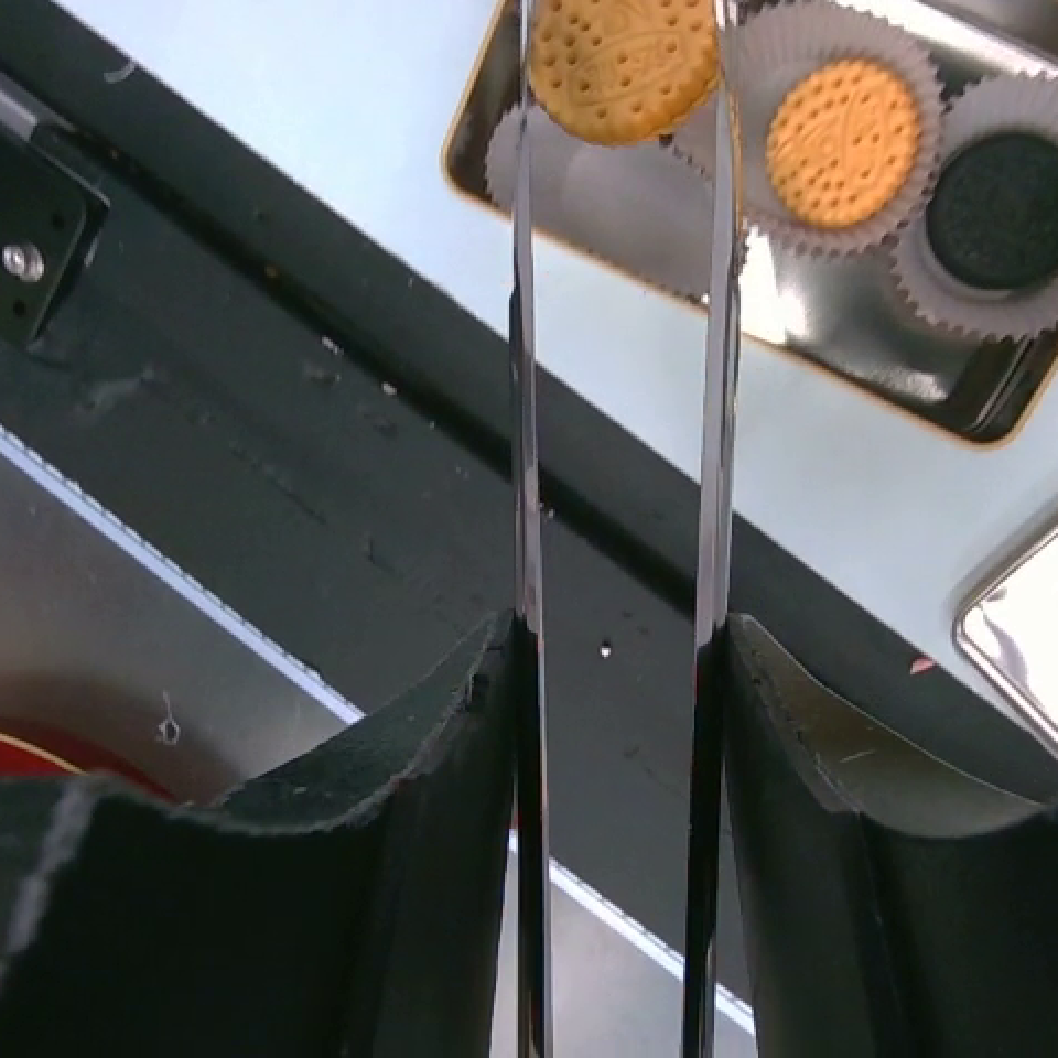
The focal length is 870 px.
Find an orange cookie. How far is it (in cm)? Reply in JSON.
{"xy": [622, 67], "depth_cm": 19.4}
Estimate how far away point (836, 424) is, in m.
0.299
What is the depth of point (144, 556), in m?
0.362
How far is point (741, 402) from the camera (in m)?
0.304
